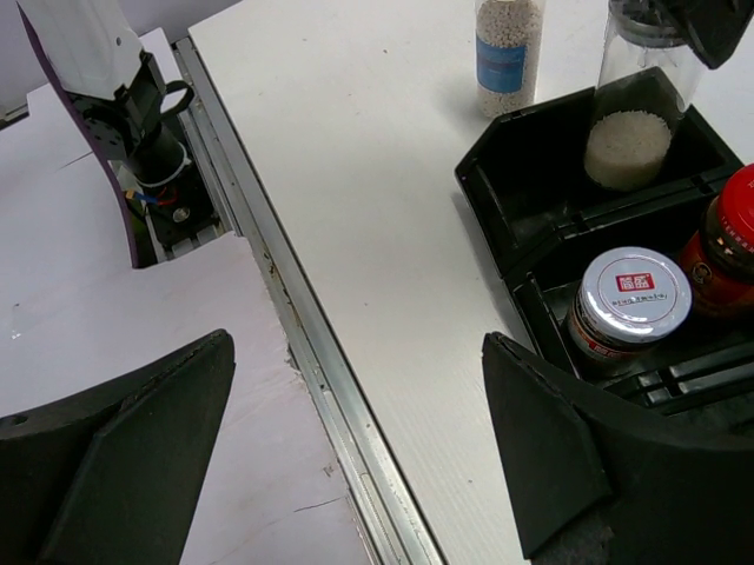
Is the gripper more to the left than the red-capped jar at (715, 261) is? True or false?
true

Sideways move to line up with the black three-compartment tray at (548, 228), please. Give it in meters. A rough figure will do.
right: 0.13m

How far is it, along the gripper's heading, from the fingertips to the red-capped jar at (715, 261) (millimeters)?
roughly 105mm

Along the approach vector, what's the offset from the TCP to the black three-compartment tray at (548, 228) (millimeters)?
roughly 166mm

